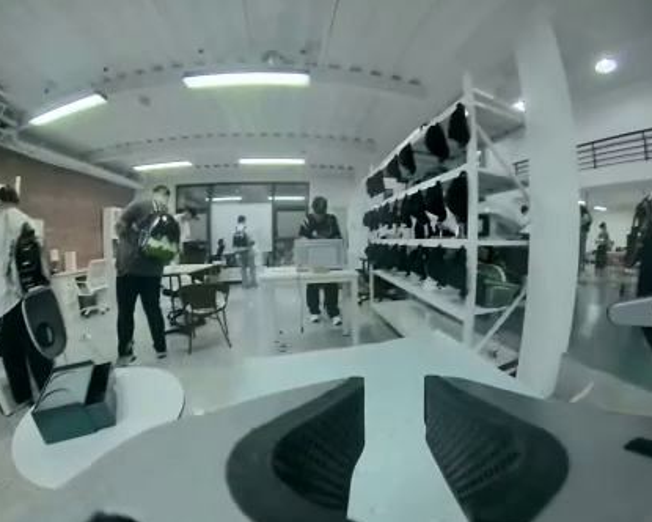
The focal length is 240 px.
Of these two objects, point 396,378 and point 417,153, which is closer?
point 396,378

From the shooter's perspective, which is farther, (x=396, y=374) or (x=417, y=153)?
(x=417, y=153)

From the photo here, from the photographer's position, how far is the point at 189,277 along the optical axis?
3.01 m

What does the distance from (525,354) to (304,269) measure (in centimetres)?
181.7

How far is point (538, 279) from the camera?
1015mm

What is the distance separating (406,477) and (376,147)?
4805mm

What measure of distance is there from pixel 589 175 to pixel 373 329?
6700mm

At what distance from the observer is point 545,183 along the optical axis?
92.7cm

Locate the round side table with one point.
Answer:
(143, 404)

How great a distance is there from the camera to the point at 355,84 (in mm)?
2236

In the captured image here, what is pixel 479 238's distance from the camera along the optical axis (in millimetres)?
1236

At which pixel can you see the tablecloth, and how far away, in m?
(409, 354), 0.697 m

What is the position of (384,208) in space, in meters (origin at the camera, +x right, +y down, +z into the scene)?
(0.572, -0.540, 2.312)

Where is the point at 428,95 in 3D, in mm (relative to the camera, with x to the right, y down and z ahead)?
(1093, -1992, 2270)

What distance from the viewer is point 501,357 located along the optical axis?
4.166 ft

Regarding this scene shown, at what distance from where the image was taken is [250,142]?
4130 millimetres

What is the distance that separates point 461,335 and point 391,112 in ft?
10.28

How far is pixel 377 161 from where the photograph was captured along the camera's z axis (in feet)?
14.70

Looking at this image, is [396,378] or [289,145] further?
[289,145]

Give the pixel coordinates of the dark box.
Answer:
[73,401]
